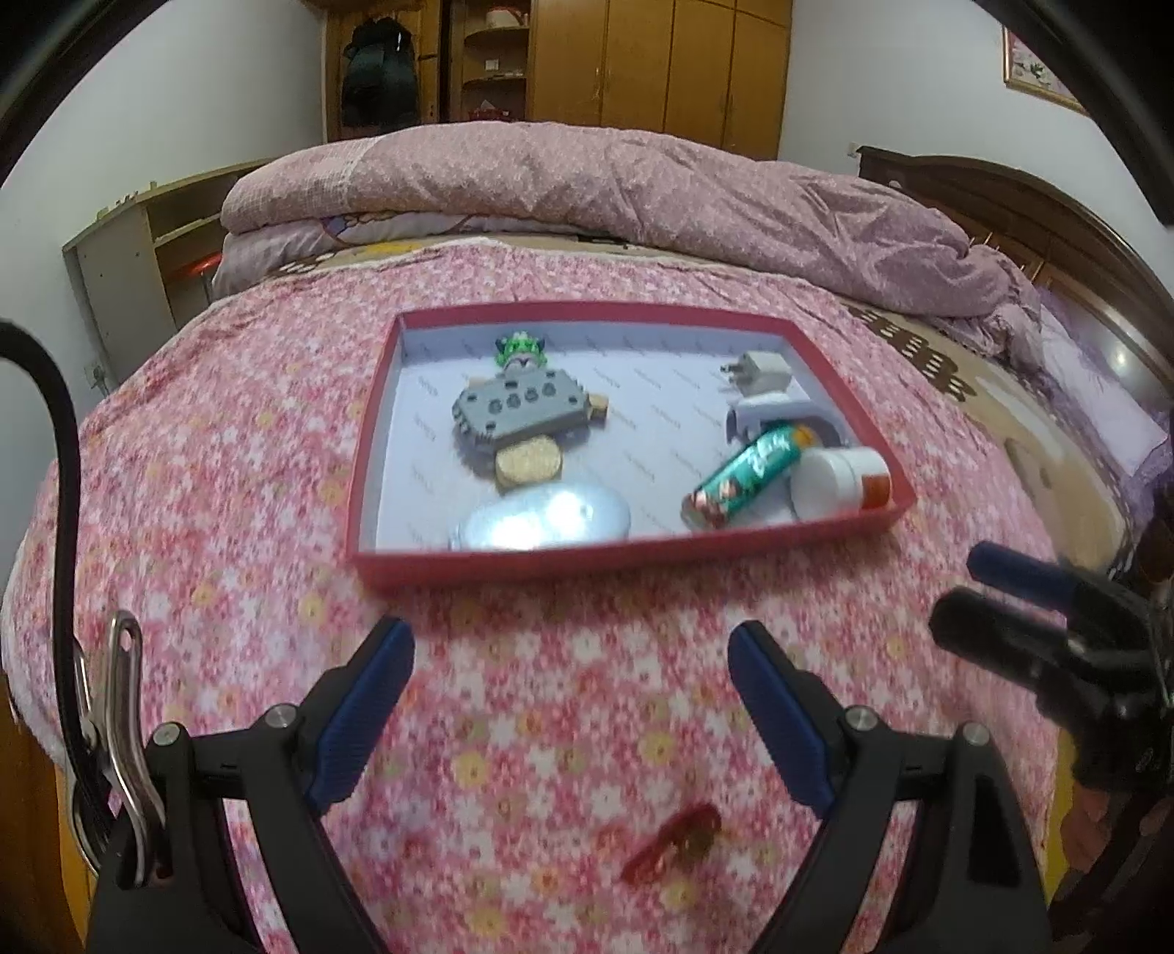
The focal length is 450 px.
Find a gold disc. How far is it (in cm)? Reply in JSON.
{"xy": [529, 461], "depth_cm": 20.5}
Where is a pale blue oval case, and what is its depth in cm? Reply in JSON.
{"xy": [543, 521], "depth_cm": 18.4}
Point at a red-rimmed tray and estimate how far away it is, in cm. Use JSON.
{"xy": [624, 561], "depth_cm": 18.0}
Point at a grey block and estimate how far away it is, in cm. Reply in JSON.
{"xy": [521, 408], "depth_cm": 21.4}
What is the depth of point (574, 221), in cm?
60.6
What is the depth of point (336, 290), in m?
0.392
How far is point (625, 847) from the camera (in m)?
0.123
